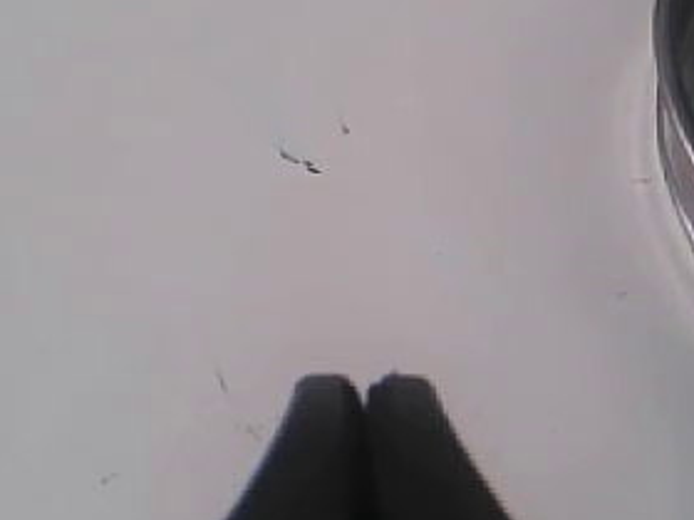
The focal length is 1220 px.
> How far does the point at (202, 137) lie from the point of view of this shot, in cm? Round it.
roughly 35 centimeters
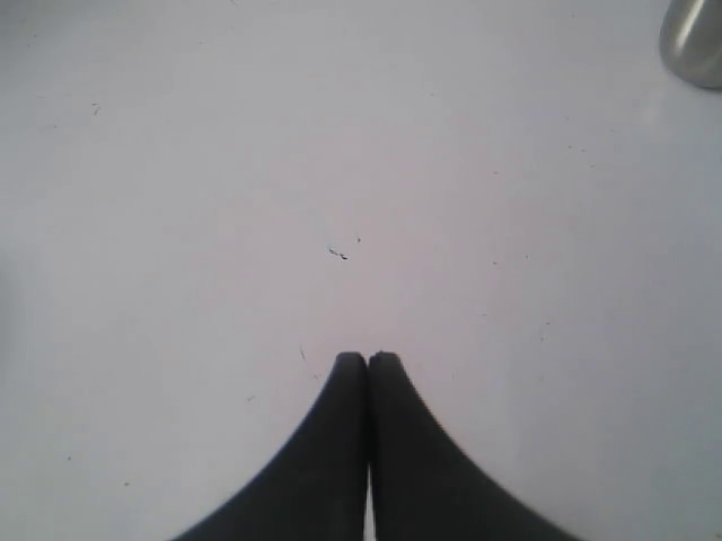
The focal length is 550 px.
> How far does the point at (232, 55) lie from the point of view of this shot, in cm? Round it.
roughly 49 centimeters
